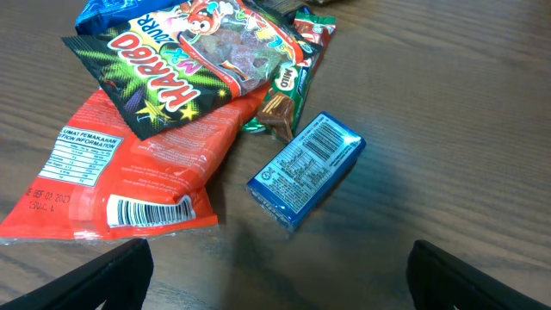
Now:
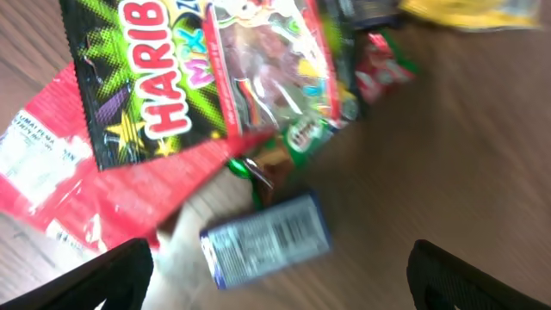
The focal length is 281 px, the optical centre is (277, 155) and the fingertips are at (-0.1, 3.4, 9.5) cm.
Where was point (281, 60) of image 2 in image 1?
[242, 37]
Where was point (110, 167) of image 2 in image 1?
[148, 136]
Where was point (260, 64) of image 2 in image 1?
[230, 48]
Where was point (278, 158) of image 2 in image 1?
[277, 100]
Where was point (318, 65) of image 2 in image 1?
[268, 30]
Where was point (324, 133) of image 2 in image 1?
[299, 73]
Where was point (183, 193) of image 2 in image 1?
[216, 139]
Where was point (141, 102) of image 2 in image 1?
[156, 92]
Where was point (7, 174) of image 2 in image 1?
[60, 177]
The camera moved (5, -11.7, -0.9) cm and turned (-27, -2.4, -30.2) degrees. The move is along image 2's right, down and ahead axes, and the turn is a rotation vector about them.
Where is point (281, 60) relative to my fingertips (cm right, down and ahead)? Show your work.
In image 1: (242, 37)
Lens distortion: small
With the camera's turn undone = (242, 37) rotated by (27, 2.4, 30.2) degrees = (377, -169)
Disparity in y = -169 - 60 = -229 px
Pixels from centre = -169 - 155 = -324 px
Depth = (focal length × move down - pixels from centre × move ahead) / disparity = (281 × (-11.7) - (-324) × (-0.9)) / (-229) = (-3287.7 - 291.6) / (-229) = -3579.3 / (-229) = 15.6 cm
Right of the camera = (x - centre x) × depth / focal length = (281 - 277) × 15.6 / 281 = 0.2 cm
Down from the camera = (y - centre y) × depth / focal length = (60 - 155) × 15.6 / 281 = -5.3 cm
From the fingertips = (right, down, depth) - fingertips = (0.2, -5.3, 15.6) - (-0.1, 3.4, 9.5) = (0.3, -8.7, 6.1) cm
Between the fingers? no
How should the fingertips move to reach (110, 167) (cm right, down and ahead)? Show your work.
In image 1: (148, 136)
Lens distortion: small
With the camera's turn undone = (148, 136) rotated by (27, 2.4, 30.2) degrees = (206, -83)
Disparity in y = -83 - 167 = -250 px
Pixels from centre = -83 - 155 = -238 px
Depth = (focal length × move down - pixels from centre × move ahead) / disparity = (281 × (-11.7) - (-238) × (-0.9)) / (-250) = (-3287.7 - 214.2) / (-250) = -3501.9 / (-250) = 14.0 cm
Right of the camera = (x - centre x) × depth / focal length = (110 - 277) × 14.0 / 281 = -8.3 cm
Down from the camera = (y - centre y) × depth / focal length = (167 - 155) × 14.0 / 281 = 0.6 cm
From the fingertips = (right, down, depth) - fingertips = (-8.3, 0.6, 14.0) - (-0.1, 3.4, 9.5) = (-8.2, -2.8, 4.5) cm
Between the fingers? no
